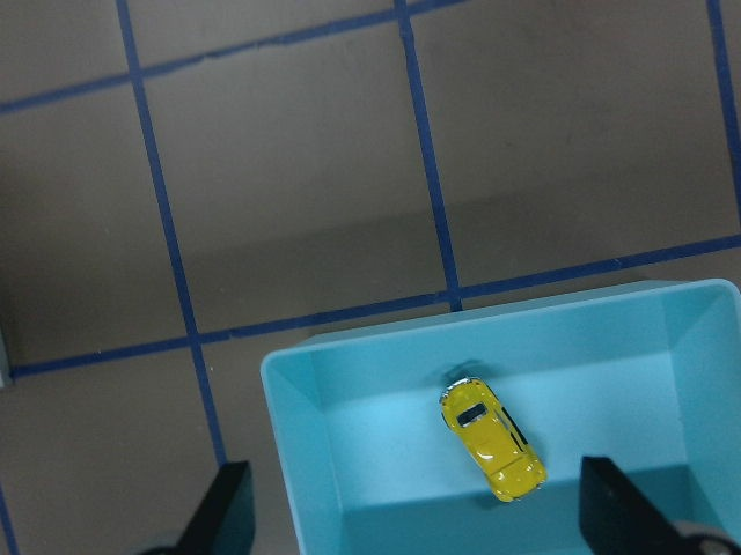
> State whether the yellow beetle car appears left or right of the gripper.
right
> How far ahead along the tool axis is the yellow beetle car from the TCP?
262 mm
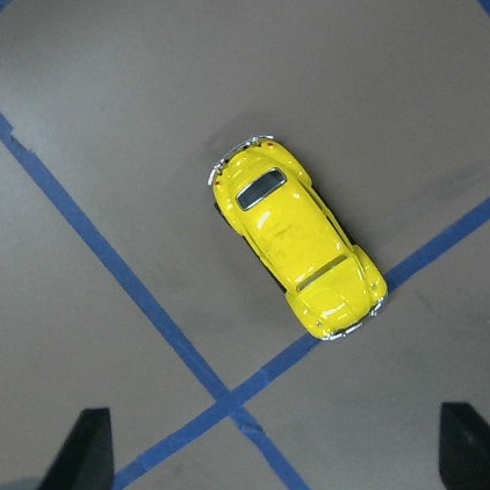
> State whether the yellow beetle car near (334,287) appears left or right of the gripper.
right
> How far ahead along the tool axis is the yellow beetle car from the TCP?
111 mm
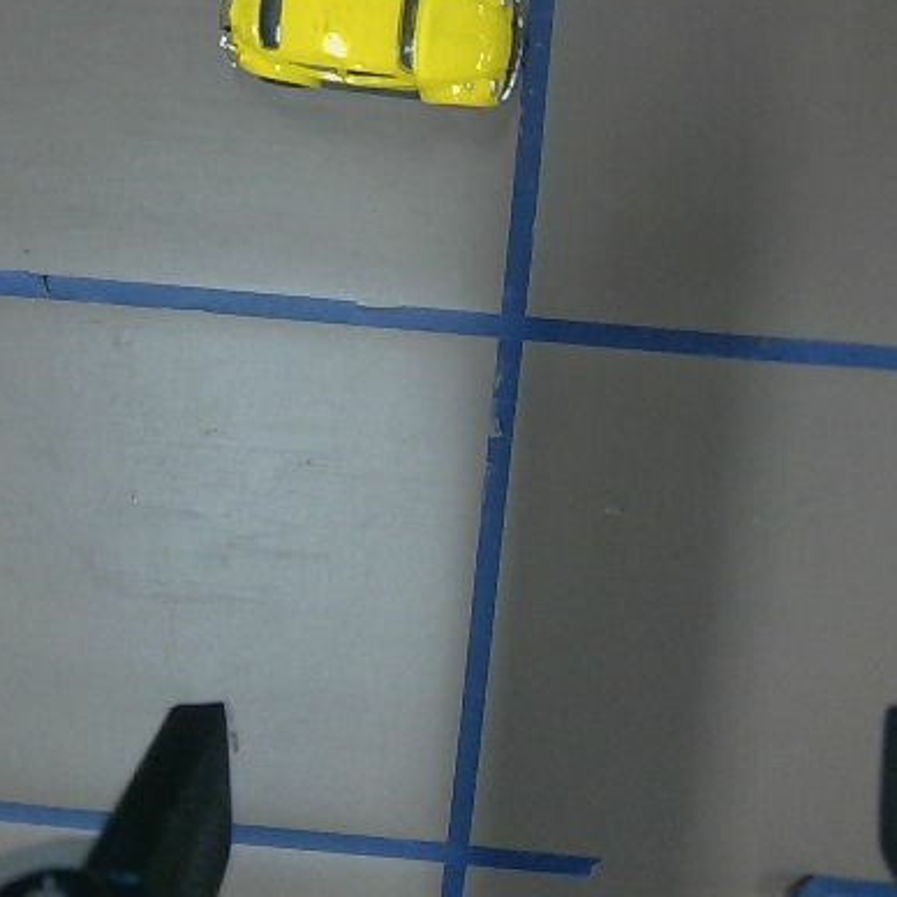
> State whether the yellow beetle car appears left or right of the gripper.
left
> How far ahead along the tool axis is the yellow beetle car from the TCP?
248 mm
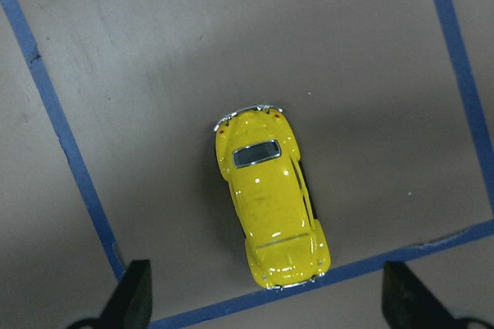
> How far ahead along the tool axis is the yellow beetle car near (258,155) from the TCP?
46 mm
